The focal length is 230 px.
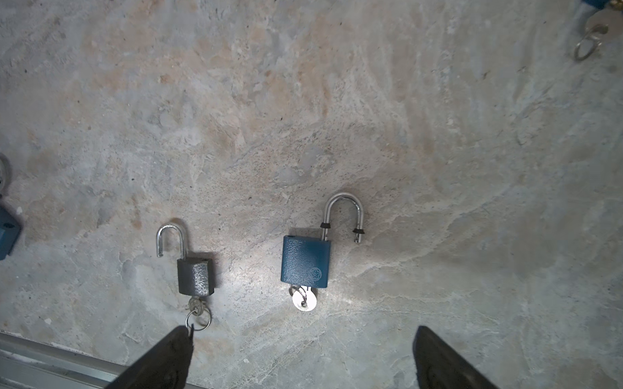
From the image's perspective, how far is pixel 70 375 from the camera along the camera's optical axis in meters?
0.208

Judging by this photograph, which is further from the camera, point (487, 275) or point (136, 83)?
point (136, 83)

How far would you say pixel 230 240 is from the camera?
19.4 centimetres

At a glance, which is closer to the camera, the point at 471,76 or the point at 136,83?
the point at 471,76

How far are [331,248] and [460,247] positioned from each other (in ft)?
0.315

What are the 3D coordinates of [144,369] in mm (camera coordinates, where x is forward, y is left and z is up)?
(63, 52, -50)

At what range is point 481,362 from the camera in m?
0.176

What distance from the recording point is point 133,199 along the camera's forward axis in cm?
20.1

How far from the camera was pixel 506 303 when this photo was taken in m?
0.174

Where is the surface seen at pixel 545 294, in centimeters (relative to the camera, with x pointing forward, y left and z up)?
(17.2, -16.8, -6.8)

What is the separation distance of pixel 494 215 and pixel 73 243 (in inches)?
14.67

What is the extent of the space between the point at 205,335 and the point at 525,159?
0.288 m

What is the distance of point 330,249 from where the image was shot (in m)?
0.185

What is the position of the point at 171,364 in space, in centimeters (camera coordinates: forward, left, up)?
(7.2, 4.9, -5.5)

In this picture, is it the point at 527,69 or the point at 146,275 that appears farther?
the point at 146,275

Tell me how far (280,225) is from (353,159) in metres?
0.078

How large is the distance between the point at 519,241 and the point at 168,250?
28.4 centimetres

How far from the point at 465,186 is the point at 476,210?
1.8 cm

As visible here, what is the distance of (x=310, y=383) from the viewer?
0.188 metres

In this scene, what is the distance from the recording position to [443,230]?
0.178 m

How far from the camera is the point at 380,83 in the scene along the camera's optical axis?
181 mm
